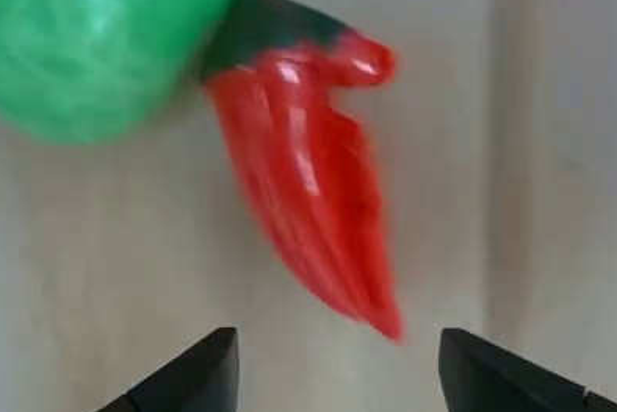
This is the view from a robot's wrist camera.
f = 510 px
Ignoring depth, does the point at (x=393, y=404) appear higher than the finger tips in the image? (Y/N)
N.
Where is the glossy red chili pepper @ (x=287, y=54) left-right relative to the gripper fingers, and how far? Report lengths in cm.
1.4 cm to the left, more or less.
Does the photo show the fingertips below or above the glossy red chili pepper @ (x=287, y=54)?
In the photo, the fingertips are below the glossy red chili pepper @ (x=287, y=54).
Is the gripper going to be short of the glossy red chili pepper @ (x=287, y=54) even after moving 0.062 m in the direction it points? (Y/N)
N.
